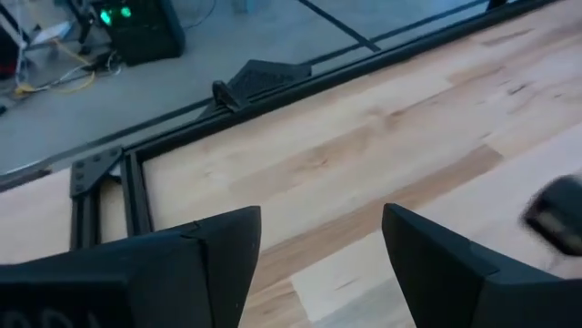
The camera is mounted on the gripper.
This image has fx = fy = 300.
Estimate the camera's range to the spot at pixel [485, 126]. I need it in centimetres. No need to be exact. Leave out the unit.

36

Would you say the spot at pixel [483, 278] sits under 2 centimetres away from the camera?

Nope.

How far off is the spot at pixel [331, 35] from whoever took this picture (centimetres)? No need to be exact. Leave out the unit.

232

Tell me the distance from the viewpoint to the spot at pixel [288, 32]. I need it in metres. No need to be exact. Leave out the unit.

2.45

